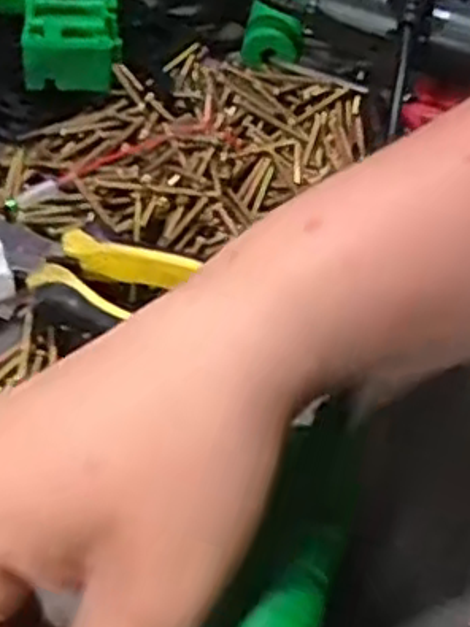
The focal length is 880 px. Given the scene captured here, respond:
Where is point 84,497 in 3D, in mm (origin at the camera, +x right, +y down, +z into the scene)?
(-30, 36, 173)

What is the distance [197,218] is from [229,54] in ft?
0.61

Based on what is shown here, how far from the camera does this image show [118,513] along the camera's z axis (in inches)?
6.89

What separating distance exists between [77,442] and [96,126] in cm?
29.4

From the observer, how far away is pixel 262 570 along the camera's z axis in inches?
9.36

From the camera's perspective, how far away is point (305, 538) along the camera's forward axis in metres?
0.25

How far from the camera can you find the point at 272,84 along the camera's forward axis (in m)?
0.50

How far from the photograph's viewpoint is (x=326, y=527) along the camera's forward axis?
25.3 cm

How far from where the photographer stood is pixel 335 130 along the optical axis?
46.4cm

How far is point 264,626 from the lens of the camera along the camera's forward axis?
23.1 centimetres

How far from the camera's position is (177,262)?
0.35 m

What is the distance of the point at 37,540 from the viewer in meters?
0.17

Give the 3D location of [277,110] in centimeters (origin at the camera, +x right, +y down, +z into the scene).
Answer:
(2.3, -10.9, 47.8)

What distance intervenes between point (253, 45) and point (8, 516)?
394mm

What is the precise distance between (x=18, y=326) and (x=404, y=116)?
0.24 metres

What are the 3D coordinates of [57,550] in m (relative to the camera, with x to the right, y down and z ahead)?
(-0.035, 0.047, 0.173)
